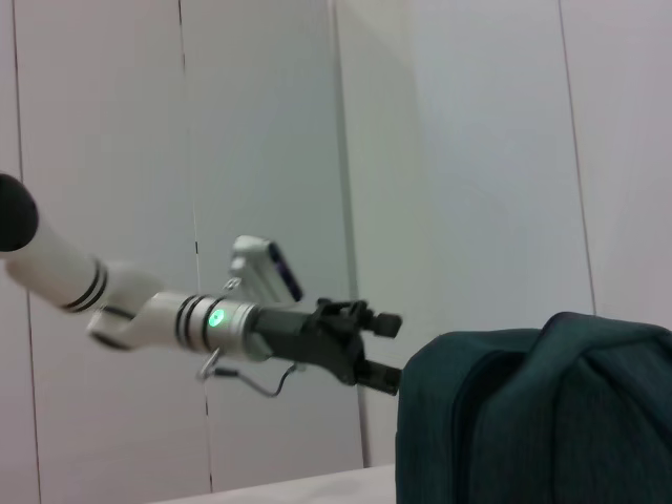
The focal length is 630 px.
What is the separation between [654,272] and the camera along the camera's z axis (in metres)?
0.654

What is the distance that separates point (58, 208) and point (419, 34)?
0.770 metres

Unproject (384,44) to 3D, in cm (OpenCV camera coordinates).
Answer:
(7.8, -39.2, 118.5)

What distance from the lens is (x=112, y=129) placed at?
4.265ft

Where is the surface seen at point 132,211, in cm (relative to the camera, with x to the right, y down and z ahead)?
(-43.0, -9.0, 130.7)

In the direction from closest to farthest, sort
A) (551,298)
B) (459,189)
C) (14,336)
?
(551,298), (459,189), (14,336)

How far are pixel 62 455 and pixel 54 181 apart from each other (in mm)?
541

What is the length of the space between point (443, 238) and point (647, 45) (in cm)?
44.6

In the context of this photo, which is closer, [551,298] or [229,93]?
[551,298]

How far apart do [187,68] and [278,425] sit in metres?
0.785

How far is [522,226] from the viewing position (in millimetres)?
839

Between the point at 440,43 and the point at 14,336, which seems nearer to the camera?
the point at 440,43

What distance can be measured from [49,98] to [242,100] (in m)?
0.377

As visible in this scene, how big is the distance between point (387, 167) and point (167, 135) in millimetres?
476

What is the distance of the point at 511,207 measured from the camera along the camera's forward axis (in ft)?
2.806

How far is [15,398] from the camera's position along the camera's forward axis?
1.243 m

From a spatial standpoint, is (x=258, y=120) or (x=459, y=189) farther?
(x=258, y=120)

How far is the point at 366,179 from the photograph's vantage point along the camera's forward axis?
1.304 metres

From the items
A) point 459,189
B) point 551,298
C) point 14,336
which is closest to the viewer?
point 551,298

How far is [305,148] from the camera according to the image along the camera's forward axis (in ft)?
4.605

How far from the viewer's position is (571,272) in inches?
30.00

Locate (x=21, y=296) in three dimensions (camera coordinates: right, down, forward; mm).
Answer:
(-624, 79, 1246)

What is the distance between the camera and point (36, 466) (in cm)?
124.8
